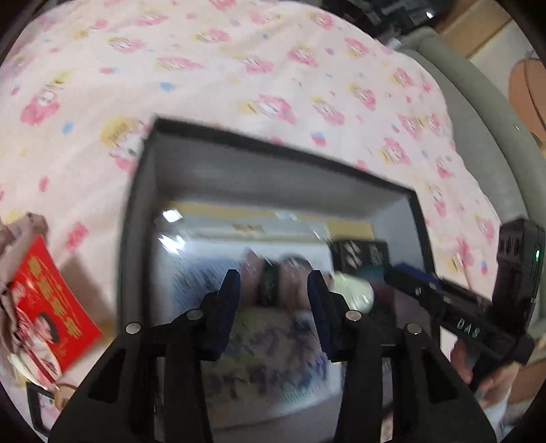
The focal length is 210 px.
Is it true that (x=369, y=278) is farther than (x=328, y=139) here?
No

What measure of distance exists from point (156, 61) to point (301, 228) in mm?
362

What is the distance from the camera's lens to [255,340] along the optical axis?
0.483ft

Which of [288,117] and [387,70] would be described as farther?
[387,70]

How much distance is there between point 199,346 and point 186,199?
13.4cm

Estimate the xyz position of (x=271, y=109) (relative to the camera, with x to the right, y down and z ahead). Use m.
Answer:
(-0.001, -0.180, 0.299)

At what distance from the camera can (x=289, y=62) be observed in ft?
1.272

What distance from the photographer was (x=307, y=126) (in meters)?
0.327

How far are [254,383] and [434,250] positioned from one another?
405 millimetres

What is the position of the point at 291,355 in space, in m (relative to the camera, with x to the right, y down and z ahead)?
(0.017, 0.115, 0.154)

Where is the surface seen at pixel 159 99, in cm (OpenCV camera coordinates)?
(-13.8, -15.1, 19.6)

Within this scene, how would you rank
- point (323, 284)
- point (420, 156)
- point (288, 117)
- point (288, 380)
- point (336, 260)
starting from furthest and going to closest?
point (420, 156) > point (288, 117) > point (336, 260) > point (288, 380) > point (323, 284)

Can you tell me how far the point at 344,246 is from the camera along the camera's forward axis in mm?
218

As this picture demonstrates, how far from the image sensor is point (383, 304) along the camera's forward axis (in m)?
0.218

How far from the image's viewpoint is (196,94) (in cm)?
22.5

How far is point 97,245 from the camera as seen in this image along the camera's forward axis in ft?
0.456

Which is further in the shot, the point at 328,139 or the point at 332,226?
the point at 328,139

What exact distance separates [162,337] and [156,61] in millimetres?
396

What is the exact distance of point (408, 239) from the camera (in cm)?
23.2

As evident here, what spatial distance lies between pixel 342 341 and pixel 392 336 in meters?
0.021

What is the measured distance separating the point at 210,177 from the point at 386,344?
0.165 meters

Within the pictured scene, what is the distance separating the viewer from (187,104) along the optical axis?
0.215 m

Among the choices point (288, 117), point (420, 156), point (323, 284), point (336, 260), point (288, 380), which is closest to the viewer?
point (323, 284)
